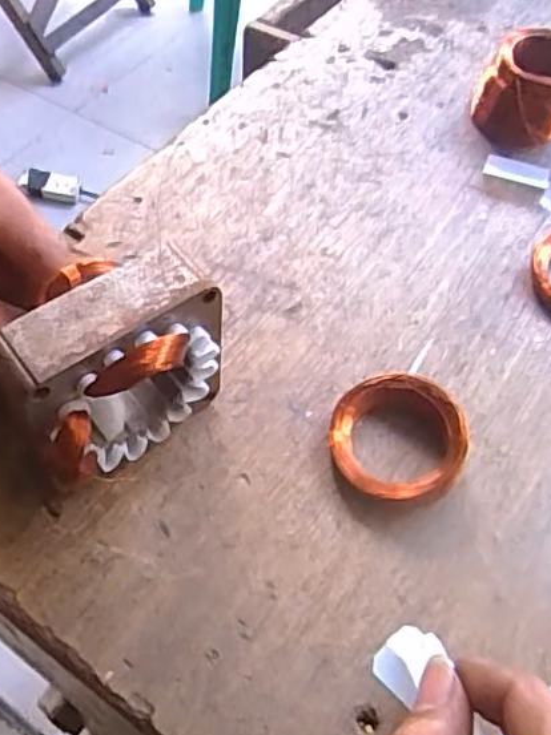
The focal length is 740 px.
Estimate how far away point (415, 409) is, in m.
0.277
